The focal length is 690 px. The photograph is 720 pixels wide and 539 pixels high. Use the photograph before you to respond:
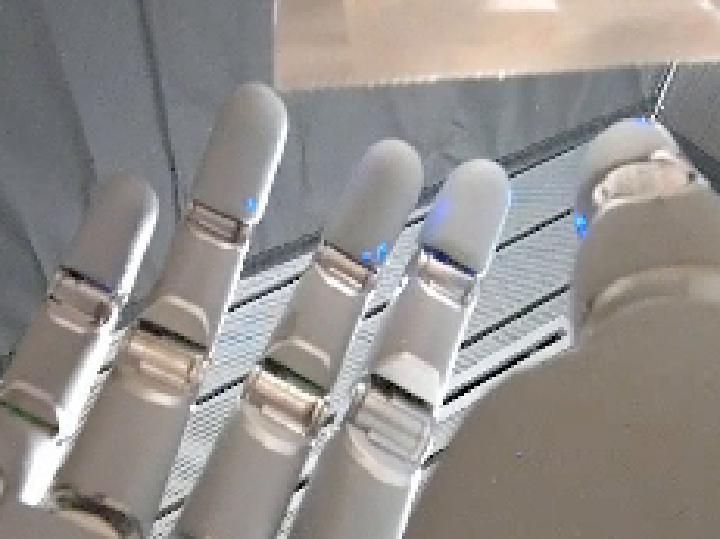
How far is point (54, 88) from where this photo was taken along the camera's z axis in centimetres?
59.8

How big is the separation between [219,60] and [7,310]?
1.078ft

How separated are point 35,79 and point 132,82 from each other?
0.288ft

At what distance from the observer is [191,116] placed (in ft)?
2.312

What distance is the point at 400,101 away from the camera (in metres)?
0.882

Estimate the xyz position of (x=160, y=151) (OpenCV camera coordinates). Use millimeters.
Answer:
(-205, -109, 706)

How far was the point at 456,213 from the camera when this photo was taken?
0.434ft

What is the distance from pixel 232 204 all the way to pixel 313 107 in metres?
0.692

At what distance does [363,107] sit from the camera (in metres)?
0.849

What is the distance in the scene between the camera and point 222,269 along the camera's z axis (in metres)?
0.121

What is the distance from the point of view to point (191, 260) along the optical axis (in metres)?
0.119

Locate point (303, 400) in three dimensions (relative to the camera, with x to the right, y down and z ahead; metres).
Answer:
(-0.010, 0.020, 0.114)

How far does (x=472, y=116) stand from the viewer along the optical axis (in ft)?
3.228

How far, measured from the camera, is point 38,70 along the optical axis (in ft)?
1.905

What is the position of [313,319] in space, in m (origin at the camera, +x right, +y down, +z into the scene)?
(-0.009, 0.008, 0.121)

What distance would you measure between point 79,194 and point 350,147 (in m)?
0.338
